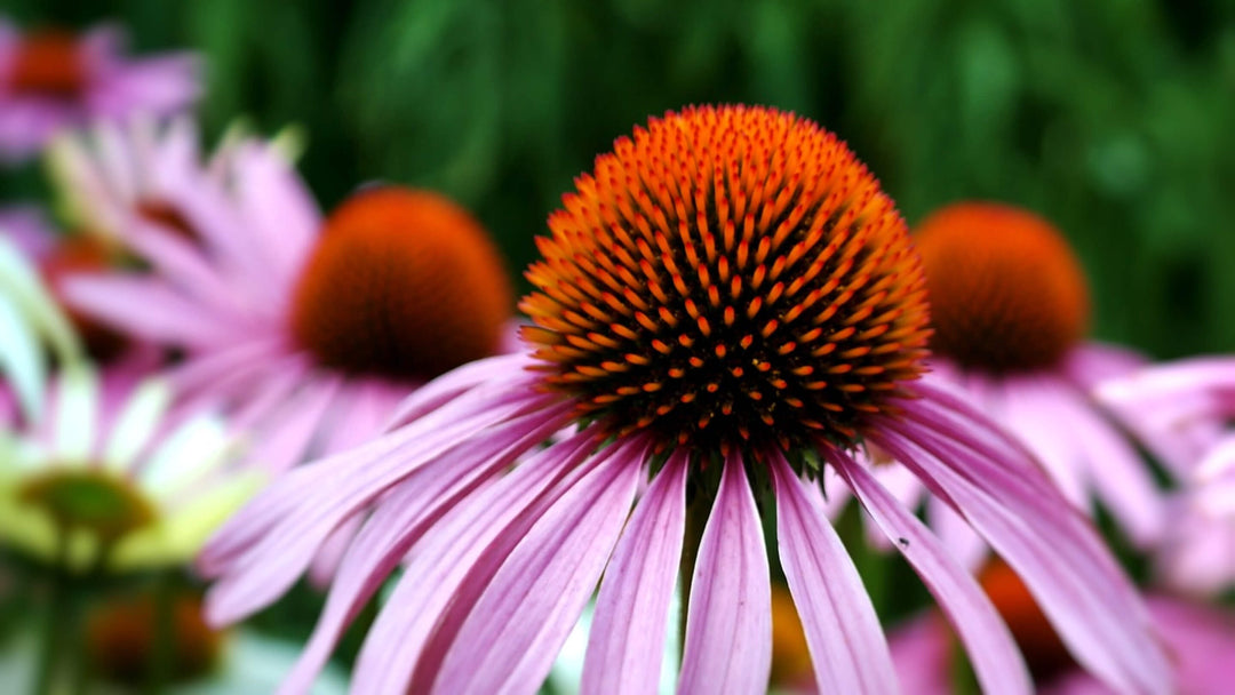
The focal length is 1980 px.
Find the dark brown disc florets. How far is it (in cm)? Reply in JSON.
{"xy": [728, 284], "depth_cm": 17.3}
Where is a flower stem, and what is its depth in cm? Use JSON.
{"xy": [691, 558], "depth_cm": 16.4}
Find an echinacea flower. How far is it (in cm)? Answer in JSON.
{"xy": [296, 294], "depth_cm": 27.4}
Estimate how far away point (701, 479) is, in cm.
16.7
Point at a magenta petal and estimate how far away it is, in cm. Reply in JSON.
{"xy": [350, 498], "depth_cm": 16.1}
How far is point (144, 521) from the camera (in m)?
0.221
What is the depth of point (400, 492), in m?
0.165
